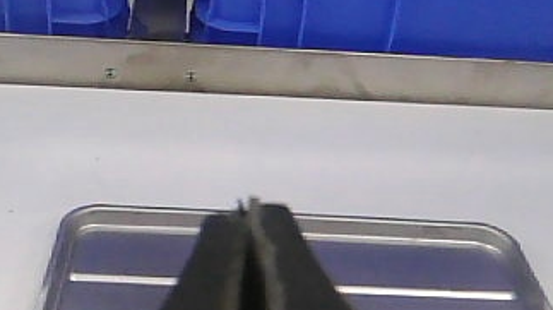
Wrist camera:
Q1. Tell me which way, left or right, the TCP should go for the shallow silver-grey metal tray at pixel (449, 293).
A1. Right.

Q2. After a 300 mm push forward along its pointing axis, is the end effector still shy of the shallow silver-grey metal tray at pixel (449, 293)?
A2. No.

